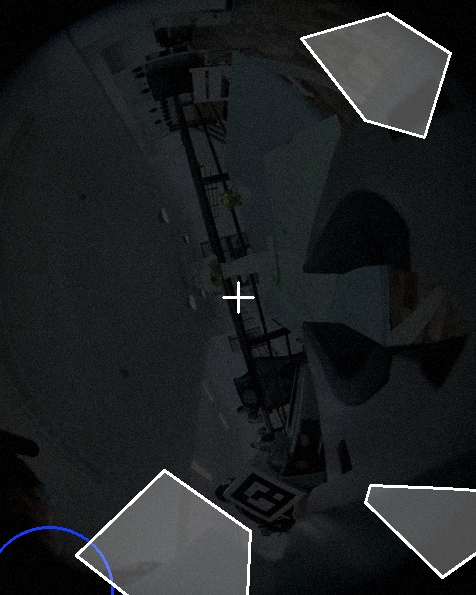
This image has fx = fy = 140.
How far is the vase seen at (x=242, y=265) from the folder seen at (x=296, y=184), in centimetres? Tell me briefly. Somewhere around 40 centimeters.
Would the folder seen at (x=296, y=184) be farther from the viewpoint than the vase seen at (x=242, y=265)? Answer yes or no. No.
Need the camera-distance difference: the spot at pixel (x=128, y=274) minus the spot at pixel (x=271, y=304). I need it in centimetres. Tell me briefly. Roughly 229 centimeters farther from the camera.
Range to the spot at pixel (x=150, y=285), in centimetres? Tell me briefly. 388 centimeters from the camera.
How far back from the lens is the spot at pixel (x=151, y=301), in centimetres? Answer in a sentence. It's 380 centimeters away.
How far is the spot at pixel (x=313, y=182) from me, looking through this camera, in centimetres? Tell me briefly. Maybe 24 centimeters.
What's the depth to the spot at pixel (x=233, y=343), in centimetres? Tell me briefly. 586 centimeters or so.
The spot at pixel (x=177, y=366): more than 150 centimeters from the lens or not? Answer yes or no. Yes.
